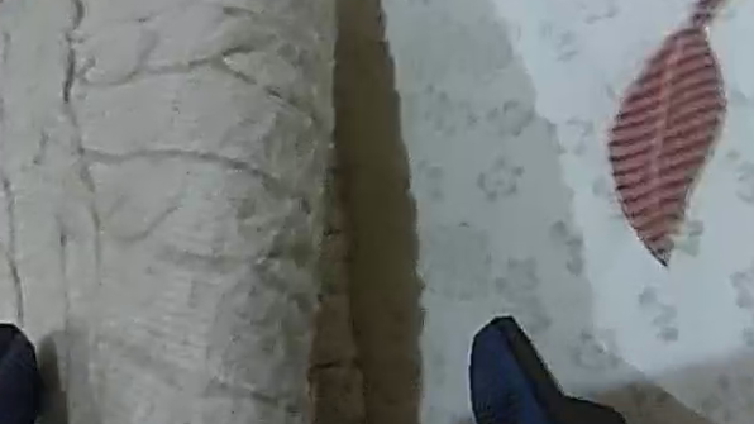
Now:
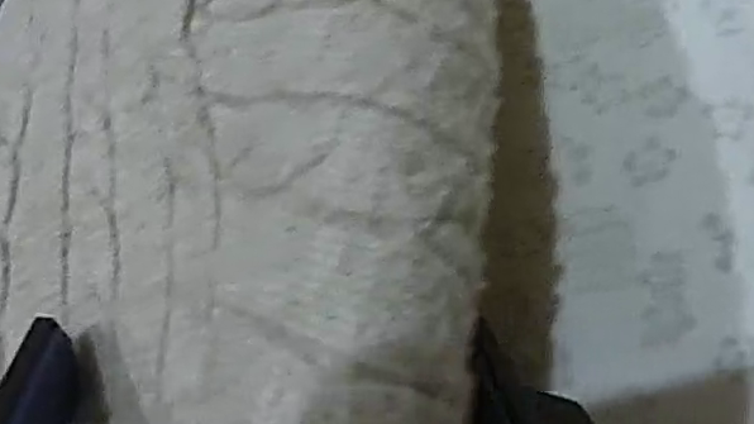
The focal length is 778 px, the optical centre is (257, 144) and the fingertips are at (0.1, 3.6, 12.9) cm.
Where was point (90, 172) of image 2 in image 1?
out of view
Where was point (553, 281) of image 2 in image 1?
[418, 294]
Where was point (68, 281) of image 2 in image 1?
out of view
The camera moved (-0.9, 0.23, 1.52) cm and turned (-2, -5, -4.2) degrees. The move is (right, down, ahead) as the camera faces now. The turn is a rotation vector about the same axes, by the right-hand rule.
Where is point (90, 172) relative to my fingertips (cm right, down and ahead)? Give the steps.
Same point in image 1: out of view, so can't triangulate
Depth ≈ 13.7 cm
Right of the camera = (x - centre x) · depth / focal length = (90 - 257) · 13.7 / 778 = -2.9 cm
Down from the camera = (y - centre y) · depth / focal length = (172 - 144) · 13.7 / 778 = 0.5 cm
Offset = (right, down, depth) - fingertips = (-2.9, 0.5, 13.7) - (0.1, 3.6, 12.9) = (-3.0, -3.1, 0.8) cm
Is that point where the fingertips would close? no
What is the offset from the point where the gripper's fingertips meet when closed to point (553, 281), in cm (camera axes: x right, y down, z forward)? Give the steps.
Same point in image 1: (418, 294)
Lens distortion: too large to triangulate
Depth ≈ 11.7 cm
Right of the camera ≈ 4.8 cm
Down from the camera ≈ 2.2 cm
Offset = (right, down, depth) - fingertips = (4.8, 2.2, 11.7) - (0.1, 3.6, 12.9) = (4.7, -1.4, -1.2) cm
Is that point where the fingertips would close? maybe
